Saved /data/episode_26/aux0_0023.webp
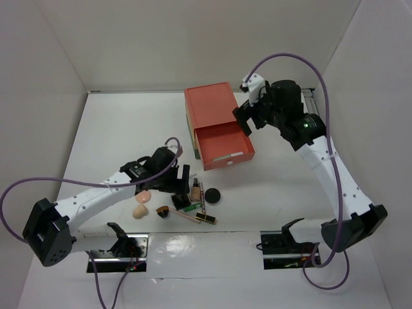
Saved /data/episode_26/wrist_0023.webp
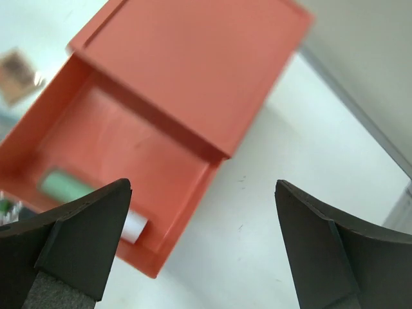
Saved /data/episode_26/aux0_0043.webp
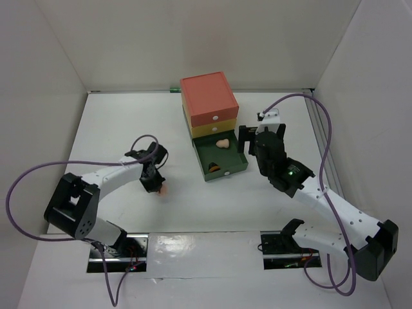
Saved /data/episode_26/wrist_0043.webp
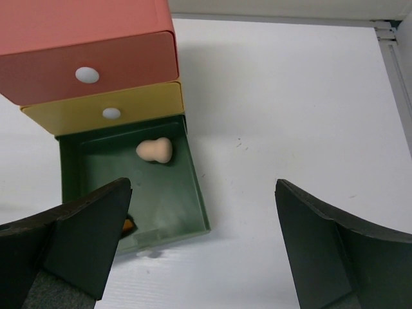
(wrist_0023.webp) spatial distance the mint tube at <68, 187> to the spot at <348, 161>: 529mm.
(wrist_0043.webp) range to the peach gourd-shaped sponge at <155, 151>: 394mm.
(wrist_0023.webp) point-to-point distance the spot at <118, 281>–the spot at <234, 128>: 327mm.
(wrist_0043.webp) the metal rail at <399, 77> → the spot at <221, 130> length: 383mm.
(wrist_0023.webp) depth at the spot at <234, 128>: 254mm.
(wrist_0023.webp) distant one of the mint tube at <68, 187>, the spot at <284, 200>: The mint tube at <68, 187>.
